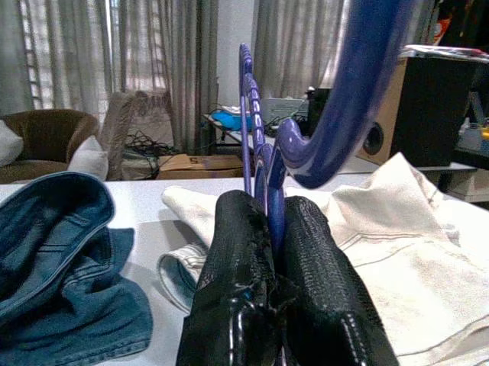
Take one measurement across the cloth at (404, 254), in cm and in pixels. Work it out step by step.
Physical size ≈ 19.3 cm
Edges: (359, 187), (463, 340)
Apparent size = √((463 − 359)² + (340 − 187)²) = 185 px
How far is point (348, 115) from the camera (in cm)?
5.1
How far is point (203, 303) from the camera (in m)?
0.06
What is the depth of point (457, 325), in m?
0.24
